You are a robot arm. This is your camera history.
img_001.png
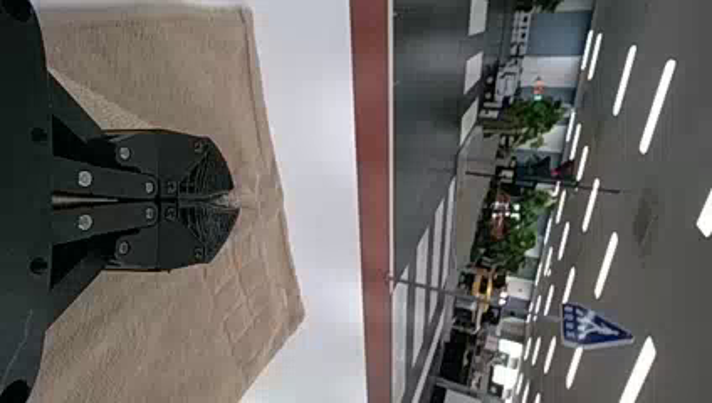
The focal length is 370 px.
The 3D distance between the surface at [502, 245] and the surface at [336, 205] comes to 10.79 m.
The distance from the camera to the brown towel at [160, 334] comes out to 0.26 m.
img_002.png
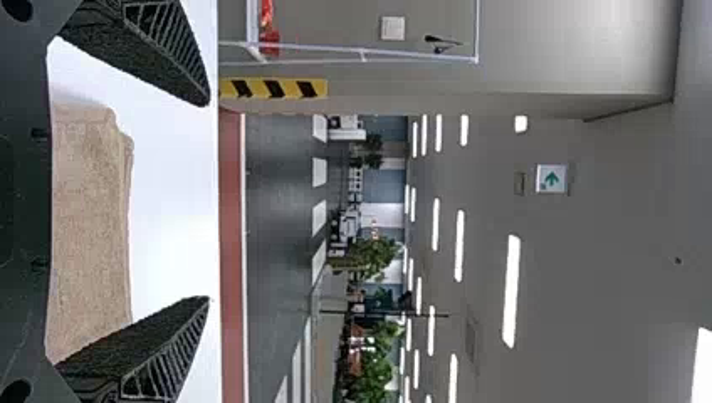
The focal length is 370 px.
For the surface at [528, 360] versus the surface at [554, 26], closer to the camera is the surface at [554, 26].
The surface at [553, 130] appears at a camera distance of 3.25 m.
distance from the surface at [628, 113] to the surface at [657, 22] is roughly 0.56 m
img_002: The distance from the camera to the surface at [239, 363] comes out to 3.10 m.
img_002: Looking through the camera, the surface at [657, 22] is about 1.91 m away.
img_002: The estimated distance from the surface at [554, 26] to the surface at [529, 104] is 0.48 m.
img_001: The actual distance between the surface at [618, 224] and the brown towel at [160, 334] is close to 7.10 m.
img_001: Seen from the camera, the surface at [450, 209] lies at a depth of 6.46 m.
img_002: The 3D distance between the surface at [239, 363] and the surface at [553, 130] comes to 3.44 m.
